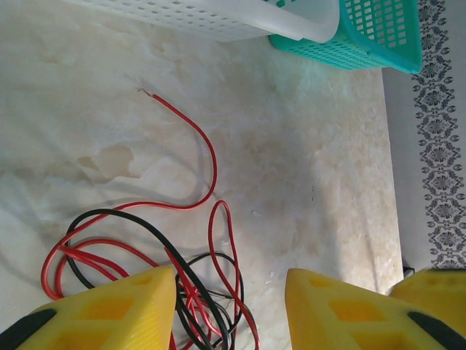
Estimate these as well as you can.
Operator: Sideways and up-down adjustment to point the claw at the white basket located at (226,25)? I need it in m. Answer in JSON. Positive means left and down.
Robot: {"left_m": 0.004, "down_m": -0.081}
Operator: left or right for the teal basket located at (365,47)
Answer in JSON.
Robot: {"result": "right"}
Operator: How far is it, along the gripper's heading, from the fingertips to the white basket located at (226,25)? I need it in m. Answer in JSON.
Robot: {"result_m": 0.184}
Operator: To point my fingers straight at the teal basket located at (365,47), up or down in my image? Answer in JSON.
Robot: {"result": "up"}
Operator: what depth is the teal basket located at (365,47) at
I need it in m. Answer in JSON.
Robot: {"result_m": 0.278}
